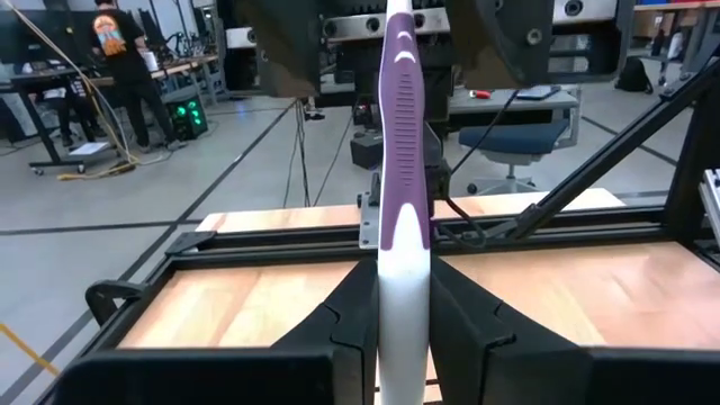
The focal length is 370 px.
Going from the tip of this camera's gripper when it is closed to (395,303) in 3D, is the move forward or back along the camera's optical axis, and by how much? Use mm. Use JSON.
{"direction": "back", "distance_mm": 22}

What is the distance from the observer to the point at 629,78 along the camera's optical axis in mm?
4259

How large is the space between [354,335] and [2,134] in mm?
6420

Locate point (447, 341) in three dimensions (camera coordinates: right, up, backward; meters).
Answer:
(0.018, -0.029, -0.079)

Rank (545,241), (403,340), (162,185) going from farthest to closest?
(162,185) > (545,241) > (403,340)

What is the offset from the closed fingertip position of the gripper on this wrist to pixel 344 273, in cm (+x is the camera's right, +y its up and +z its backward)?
(-3.5, -7.3, -38.7)

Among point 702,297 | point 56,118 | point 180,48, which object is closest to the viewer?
point 702,297

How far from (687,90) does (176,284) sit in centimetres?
68.2

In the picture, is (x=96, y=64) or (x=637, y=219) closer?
(x=637, y=219)

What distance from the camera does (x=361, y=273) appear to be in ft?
0.304

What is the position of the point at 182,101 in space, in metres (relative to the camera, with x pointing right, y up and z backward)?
(-2.091, 1.210, -4.198)

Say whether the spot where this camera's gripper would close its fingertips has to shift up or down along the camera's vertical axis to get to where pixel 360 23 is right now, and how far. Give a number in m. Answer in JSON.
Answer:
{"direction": "up", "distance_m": 0.105}

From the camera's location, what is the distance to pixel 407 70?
0.104 metres

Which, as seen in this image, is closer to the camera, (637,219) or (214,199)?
(637,219)

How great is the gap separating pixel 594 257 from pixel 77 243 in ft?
9.510

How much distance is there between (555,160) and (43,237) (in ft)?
12.208

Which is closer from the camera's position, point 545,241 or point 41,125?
point 545,241

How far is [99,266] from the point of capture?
2.113m

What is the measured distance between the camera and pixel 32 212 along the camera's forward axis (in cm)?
288.9

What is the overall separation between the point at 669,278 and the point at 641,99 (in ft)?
15.315

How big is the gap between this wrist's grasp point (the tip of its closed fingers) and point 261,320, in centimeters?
36.7

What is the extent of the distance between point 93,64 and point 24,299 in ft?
8.986

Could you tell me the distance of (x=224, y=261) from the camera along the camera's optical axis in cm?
52.7

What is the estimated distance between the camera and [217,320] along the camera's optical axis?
1.438ft

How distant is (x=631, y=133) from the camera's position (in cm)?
43.6

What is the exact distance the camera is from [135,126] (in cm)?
390.4

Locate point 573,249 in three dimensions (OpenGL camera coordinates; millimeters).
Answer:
(290, -60, -498)
